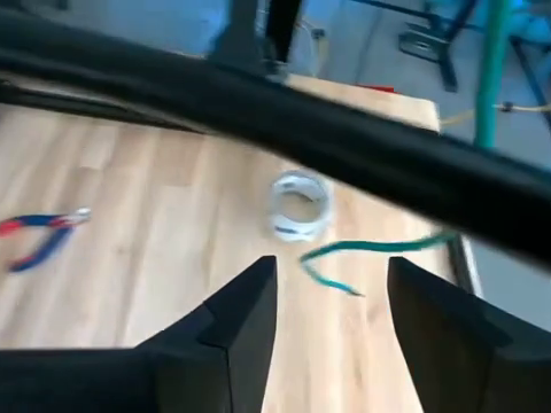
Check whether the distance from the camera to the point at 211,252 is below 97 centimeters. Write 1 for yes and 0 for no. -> 1
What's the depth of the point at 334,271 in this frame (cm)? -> I'd say 52.5 centimeters.
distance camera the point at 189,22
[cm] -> Somewhere near 201.6 centimeters.
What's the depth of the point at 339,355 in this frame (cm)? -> That's 46.5 centimeters.
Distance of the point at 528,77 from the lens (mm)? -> Close to 2360 millimeters.
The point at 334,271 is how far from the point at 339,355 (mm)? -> They're about 114 millimeters apart.
